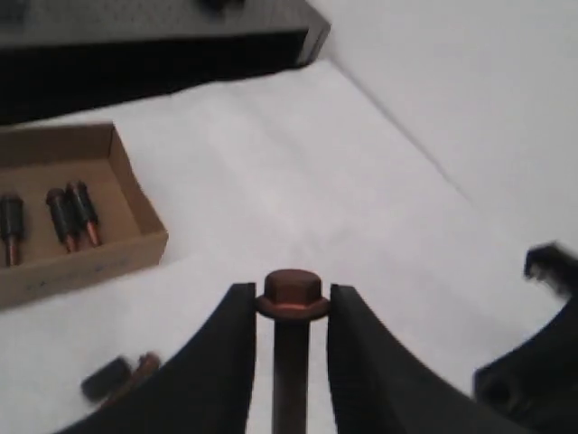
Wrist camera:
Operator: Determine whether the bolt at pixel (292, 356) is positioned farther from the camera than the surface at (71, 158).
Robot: no
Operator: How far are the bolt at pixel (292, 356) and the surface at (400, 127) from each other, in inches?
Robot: about 27.6 inches
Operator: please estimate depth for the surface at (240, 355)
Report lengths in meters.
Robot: about 0.089 meters
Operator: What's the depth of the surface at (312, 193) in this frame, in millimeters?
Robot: about 590 millimeters
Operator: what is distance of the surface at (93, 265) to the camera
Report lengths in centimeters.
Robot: about 37.7 centimeters
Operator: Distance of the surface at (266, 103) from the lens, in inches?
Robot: about 26.3 inches
